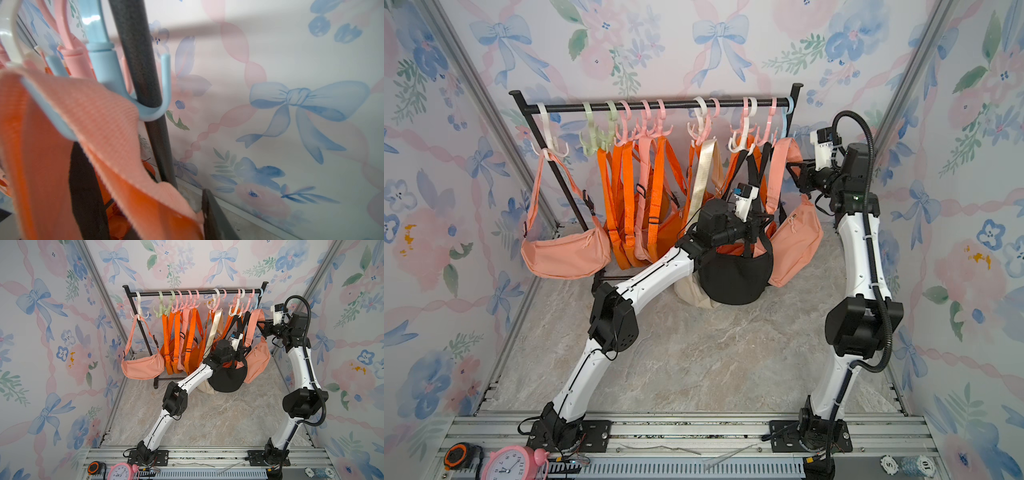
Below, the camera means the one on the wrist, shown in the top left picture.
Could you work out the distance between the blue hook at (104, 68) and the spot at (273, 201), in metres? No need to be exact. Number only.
0.49
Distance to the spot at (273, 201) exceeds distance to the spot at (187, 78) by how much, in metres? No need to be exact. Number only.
0.06
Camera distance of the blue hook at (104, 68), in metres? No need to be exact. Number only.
0.07
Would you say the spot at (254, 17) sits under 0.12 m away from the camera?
No
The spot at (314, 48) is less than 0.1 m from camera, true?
No
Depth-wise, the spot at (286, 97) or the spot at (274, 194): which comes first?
spot at (286, 97)
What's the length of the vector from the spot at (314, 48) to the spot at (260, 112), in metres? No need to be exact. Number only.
0.12
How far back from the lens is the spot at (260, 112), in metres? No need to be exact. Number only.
0.27
